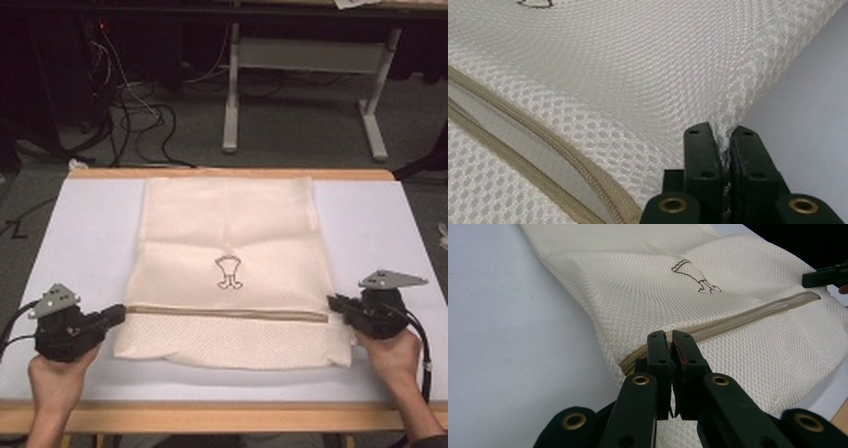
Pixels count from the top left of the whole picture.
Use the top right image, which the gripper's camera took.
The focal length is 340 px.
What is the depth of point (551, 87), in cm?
12.8
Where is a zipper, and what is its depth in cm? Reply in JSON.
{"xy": [500, 120], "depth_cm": 12.7}
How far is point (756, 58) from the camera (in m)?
0.109
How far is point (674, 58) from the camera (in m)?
0.166
